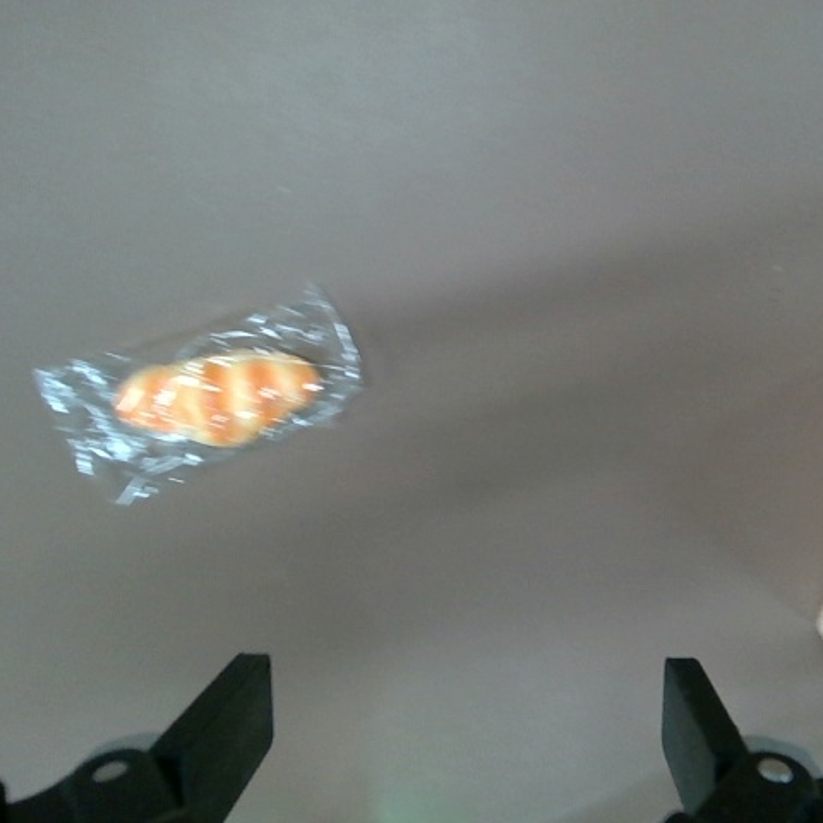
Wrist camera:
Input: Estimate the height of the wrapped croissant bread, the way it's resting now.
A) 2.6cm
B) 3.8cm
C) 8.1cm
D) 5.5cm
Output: B)
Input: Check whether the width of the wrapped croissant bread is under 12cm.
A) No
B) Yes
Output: B)
